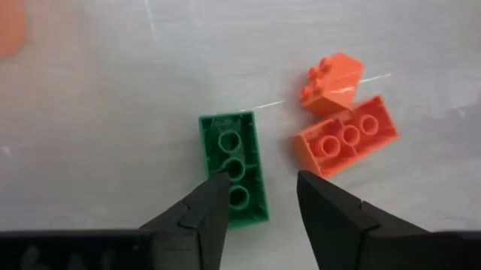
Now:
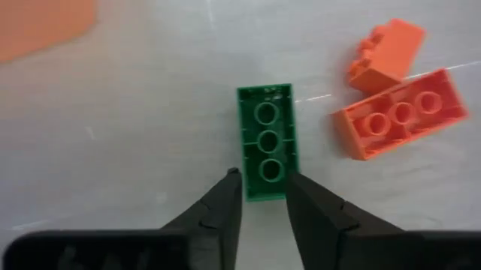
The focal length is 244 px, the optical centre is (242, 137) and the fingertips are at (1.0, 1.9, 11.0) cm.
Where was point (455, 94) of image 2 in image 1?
[388, 117]
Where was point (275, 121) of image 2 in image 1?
[238, 148]
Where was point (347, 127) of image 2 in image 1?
[306, 149]
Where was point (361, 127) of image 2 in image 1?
[316, 149]
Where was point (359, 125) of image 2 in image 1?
[314, 147]
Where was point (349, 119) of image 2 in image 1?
[306, 142]
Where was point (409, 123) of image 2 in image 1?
[355, 144]
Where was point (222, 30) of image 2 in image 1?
[172, 54]
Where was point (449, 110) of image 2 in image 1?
[384, 131]
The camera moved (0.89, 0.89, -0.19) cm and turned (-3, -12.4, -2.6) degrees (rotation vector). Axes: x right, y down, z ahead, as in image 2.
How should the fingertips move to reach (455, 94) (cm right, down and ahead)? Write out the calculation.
Same point in image 1: (388, 117)
Lens distortion: small
Corrected for the turn = (388, 117) rotated by (3, 12.4, 2.6) degrees = (474, 108)
Disparity in x = 474 − 455 = 19 px
Pixels from centre = 474 − 242 = 232 px
Depth = (focal length × move right − pixels from centre × move ahead) / disparity = (244 × 0.89 − 232 × (-0.19)) / 19 = (217.16 − (-44.08)) / 19 = 261.24 / 19 = 13.7 cm
Right of the camera = (x − centre x) × depth / focal length = (455 − 242) × 13.7 / 244 = 12.0 cm
Down from the camera = (y − centre y) × depth / focal length = (94 − 137) × 13.7 / 244 = -2.4 cm
Offset = (right, down, depth) − fingertips = (12.0, -2.4, 13.7) − (1.0, 1.9, 11.0) = (11.0, -4.3, 2.7) cm
Would closing now pinch that exact spot? no
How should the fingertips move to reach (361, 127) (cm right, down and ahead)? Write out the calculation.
Same point in image 1: (316, 149)
Lens distortion: small
Corrected for the turn = (316, 149) rotated by (3, 12.4, 2.6) degrees = (378, 142)
Disparity in x = 378 − 361 = 17 px
Pixels from centre = 378 − 242 = 136 px
Depth = (focal length × move right − pixels from centre × move ahead) / disparity = (244 × 0.89 − 136 × (-0.19)) / 17 = (217.16 − (-25.84)) / 17 = 243 / 17 = 14.3 cm
Right of the camera = (x − centre x) × depth / focal length = (361 − 242) × 14.3 / 244 = 7.0 cm
Down from the camera = (y − centre y) × depth / focal length = (127 − 137) × 14.3 / 244 = -0.6 cm
Offset = (right, down, depth) − fingertips = (7.0, -0.6, 14.3) − (1.0, 1.9, 11.0) = (6.0, -2.5, 3.3) cm
Would closing now pinch that exact spot? no
